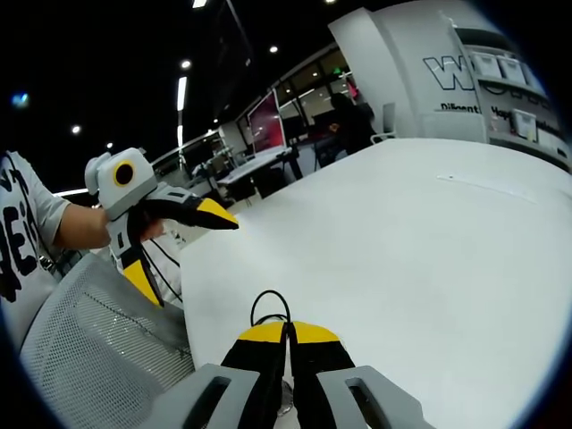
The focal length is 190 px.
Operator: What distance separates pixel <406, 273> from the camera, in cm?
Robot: about 17.8 cm
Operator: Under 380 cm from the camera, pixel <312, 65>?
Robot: yes
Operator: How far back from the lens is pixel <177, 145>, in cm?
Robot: about 377.1 cm
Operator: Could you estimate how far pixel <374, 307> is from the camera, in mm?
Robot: about 162 mm
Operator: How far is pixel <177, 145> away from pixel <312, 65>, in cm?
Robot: about 352.7 cm
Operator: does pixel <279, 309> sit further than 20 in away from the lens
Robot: no
